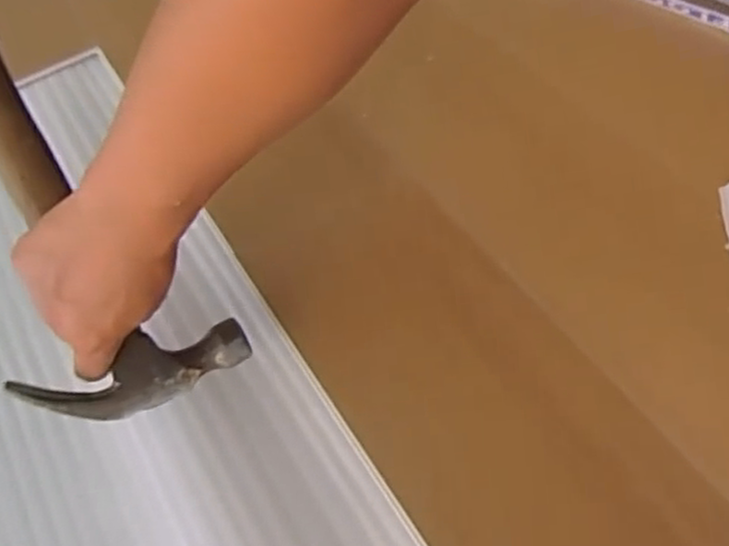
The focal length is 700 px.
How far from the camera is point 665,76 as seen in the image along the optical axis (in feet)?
2.181

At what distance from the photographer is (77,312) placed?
44.1 centimetres

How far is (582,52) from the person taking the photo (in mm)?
675

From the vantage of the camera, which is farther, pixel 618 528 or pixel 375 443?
pixel 375 443

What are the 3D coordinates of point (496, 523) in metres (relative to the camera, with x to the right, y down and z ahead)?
(0.091, 0.172, 0.471)

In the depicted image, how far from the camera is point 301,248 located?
58.1cm

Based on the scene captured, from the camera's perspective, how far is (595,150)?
0.680 meters

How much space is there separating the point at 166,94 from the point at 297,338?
0.261 m

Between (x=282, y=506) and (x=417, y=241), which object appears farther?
(x=417, y=241)

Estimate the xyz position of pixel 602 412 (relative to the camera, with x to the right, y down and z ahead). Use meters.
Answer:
(0.175, 0.103, 0.499)

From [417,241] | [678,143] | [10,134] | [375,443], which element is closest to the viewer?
[10,134]

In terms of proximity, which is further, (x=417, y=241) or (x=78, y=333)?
(x=417, y=241)

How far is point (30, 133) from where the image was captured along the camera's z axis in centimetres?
46.7

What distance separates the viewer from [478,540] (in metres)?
0.465

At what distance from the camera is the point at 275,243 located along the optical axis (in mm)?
582

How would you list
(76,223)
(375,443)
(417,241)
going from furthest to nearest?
(417,241) → (375,443) → (76,223)

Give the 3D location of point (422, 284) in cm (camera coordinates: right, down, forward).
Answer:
(4.7, 0.9, 56.6)

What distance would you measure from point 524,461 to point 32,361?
0.384 m

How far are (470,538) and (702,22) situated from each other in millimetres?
548

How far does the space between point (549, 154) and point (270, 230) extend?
0.290 m

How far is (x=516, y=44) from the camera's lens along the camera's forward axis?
0.676 metres

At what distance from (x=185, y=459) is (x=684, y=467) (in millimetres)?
351

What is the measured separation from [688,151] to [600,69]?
0.118 metres
